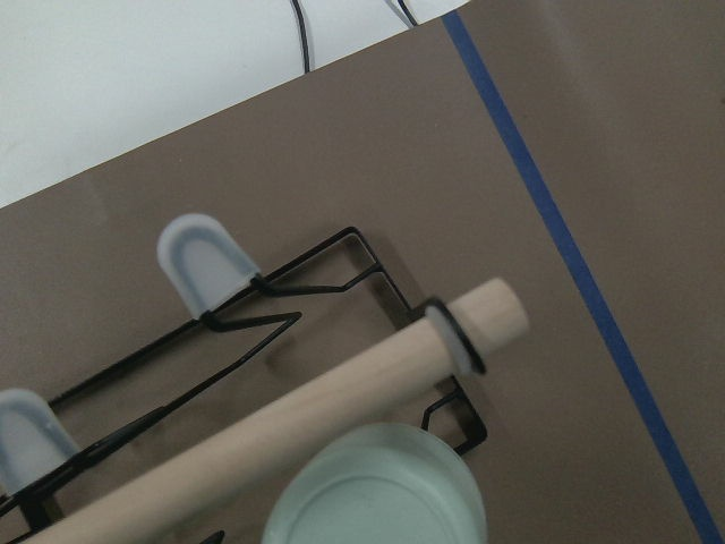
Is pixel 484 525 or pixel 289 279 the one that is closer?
pixel 484 525

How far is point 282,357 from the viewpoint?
293 millimetres

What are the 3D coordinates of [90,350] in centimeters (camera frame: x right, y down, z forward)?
(-15.5, 4.4, 30.0)

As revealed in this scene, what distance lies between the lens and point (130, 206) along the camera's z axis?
0.307 m

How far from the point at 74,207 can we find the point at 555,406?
29.6cm

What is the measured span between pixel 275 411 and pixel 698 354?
264 millimetres

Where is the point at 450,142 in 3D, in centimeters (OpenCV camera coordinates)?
(5.1, -7.6, 30.3)

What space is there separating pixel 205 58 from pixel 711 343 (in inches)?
15.95

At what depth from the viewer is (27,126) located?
0.423 metres

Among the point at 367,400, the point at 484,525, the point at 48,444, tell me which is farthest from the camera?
the point at 484,525

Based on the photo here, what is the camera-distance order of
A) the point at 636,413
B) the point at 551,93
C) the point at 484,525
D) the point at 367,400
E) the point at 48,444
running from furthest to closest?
the point at 551,93 > the point at 636,413 > the point at 484,525 > the point at 48,444 > the point at 367,400

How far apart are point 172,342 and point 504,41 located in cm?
25.9

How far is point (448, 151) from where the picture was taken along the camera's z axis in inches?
11.91

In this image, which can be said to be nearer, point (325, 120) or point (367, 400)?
point (367, 400)

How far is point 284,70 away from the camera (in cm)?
41.9

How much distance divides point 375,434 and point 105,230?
227 millimetres

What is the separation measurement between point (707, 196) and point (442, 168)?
14.9 centimetres

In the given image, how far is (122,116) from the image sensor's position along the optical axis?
421 millimetres

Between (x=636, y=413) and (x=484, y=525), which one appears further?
(x=636, y=413)

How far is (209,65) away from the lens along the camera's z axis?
42.3cm

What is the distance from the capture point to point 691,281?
0.289 m

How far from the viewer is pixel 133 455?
0.291 m

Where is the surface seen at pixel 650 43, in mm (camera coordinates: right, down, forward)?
(167, -134, 304)
